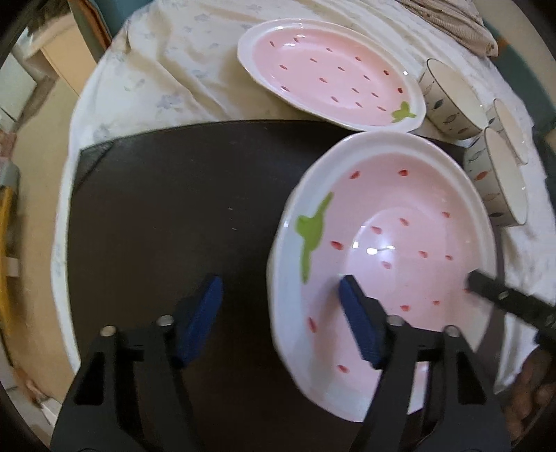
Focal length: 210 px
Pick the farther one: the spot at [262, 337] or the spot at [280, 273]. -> the spot at [262, 337]
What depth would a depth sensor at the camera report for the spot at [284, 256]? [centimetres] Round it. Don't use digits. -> ten centimetres
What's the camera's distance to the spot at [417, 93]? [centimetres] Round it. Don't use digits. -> seventeen centimetres
